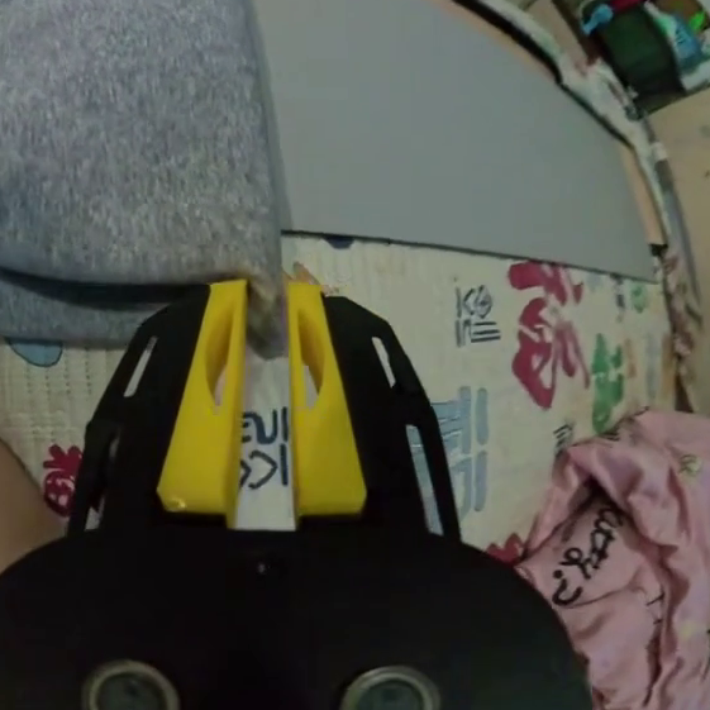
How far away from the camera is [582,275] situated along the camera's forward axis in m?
0.742

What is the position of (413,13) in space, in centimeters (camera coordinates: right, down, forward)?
(16.3, -64.2, 50.4)

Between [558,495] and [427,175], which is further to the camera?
[558,495]

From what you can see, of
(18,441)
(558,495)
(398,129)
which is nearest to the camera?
(18,441)

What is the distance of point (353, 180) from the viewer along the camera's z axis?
1.286ft

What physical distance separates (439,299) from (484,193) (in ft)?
0.701

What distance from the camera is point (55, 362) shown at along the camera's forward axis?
9.43 inches

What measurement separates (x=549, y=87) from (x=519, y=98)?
33.1 cm

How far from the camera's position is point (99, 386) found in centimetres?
25.9

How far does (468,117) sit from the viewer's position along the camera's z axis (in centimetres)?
53.5

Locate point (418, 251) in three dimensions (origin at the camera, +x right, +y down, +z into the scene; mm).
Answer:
(85, -129, 454)

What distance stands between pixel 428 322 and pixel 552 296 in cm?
34.1

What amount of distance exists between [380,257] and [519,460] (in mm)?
412

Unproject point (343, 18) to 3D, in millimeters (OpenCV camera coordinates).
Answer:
(18, -518, 410)

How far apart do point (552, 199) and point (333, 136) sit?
1.804 ft

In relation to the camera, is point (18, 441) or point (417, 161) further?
point (417, 161)

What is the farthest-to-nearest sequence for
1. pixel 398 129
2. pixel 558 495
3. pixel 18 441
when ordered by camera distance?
pixel 558 495 → pixel 398 129 → pixel 18 441

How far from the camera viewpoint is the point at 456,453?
49.0 centimetres

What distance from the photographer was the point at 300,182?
14.01 inches

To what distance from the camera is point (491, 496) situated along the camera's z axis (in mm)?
544

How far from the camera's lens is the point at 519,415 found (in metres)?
0.572

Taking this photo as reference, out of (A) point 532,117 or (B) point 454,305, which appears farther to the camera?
(A) point 532,117

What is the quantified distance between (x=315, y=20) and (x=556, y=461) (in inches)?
33.59
